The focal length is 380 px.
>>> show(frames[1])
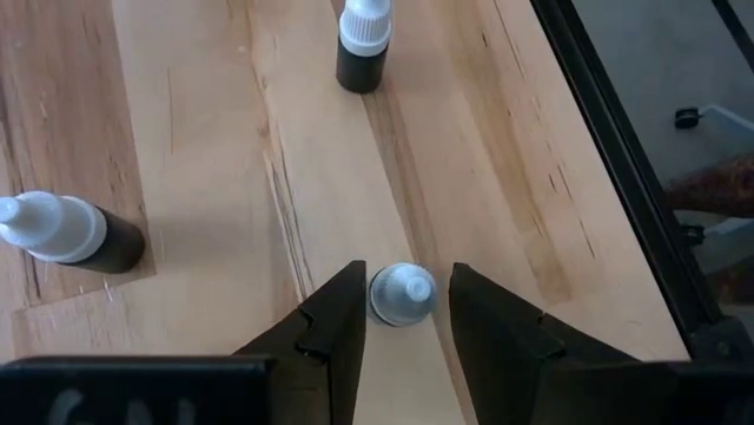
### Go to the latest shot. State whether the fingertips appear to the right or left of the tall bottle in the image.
right

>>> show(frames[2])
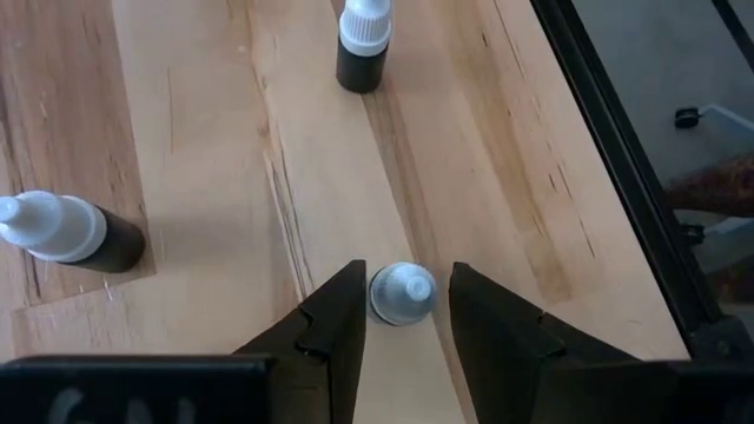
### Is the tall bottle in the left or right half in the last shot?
left

